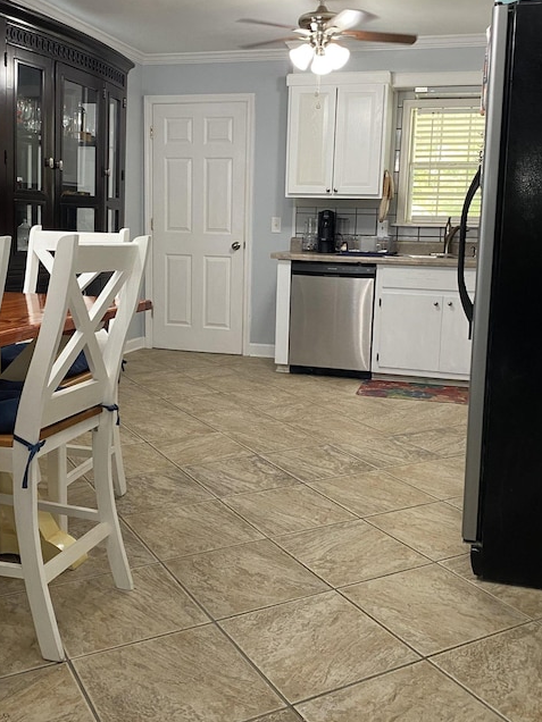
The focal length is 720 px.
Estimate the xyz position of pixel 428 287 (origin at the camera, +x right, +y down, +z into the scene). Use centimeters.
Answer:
(111, -52, 508)

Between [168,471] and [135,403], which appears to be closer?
[168,471]

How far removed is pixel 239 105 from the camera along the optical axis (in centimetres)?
584

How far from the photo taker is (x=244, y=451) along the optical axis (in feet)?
11.7

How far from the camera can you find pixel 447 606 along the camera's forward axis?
215 cm

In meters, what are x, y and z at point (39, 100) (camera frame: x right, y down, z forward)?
(-1.28, -1.44, 3.91)

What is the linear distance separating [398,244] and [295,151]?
1109mm

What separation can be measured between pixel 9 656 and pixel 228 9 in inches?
163

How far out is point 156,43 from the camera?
18.2 feet

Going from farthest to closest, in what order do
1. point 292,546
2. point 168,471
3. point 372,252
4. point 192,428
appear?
point 372,252 > point 192,428 > point 168,471 > point 292,546

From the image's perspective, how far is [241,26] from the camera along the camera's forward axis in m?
5.03

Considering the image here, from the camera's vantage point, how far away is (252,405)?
4495mm

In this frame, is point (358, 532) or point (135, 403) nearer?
point (358, 532)

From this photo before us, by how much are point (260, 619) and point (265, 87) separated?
475 cm

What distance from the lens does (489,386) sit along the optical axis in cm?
223

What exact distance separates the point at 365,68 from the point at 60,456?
14.2 ft

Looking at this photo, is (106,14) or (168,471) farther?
(106,14)

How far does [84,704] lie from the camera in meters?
1.65

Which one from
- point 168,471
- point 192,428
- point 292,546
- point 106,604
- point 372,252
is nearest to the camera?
point 106,604

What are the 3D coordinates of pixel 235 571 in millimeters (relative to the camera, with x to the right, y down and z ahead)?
(-112, 666, 2324)

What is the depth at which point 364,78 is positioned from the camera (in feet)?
17.3

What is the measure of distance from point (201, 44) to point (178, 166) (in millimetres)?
996

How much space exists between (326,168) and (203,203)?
1.18m
